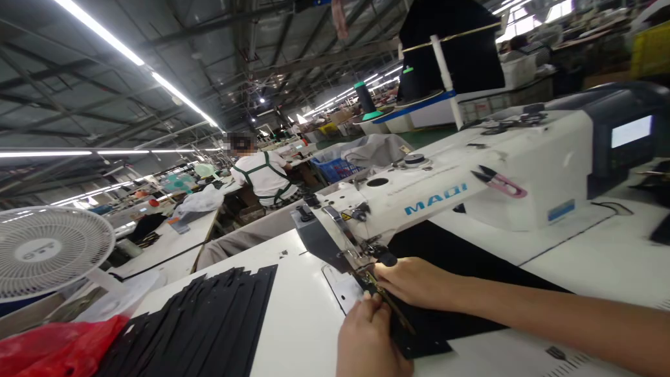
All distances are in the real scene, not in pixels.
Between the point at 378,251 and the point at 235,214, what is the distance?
1958 mm

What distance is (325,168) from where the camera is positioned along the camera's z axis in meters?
1.595

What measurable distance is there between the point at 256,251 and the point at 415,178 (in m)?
0.521

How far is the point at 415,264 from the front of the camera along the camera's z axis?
312 millimetres

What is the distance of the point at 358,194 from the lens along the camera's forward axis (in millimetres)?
278

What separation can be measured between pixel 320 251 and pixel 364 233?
63 mm

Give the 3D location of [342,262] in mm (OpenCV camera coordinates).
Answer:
(8, 136, 294)

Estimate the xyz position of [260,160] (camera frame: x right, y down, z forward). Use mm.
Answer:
(-559, -277, 1422)

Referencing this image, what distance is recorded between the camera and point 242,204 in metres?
2.352

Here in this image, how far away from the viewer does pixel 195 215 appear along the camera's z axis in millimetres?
1346

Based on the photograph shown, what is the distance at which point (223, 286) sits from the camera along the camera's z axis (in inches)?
18.38

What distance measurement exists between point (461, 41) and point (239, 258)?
953 mm

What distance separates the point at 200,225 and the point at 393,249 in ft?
4.099

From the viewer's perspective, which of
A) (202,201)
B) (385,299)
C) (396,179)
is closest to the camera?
(396,179)

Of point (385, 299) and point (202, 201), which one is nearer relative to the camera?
point (385, 299)

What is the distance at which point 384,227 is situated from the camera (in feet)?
0.921

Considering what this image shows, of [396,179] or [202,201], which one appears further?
[202,201]

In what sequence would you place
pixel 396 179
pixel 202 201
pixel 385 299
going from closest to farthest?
pixel 396 179, pixel 385 299, pixel 202 201

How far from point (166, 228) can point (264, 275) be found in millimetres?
1444

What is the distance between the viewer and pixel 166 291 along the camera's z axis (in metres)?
0.544

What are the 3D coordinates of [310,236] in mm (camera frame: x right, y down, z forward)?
(-32, 80, 254)

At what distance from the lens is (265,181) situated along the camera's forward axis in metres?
1.449
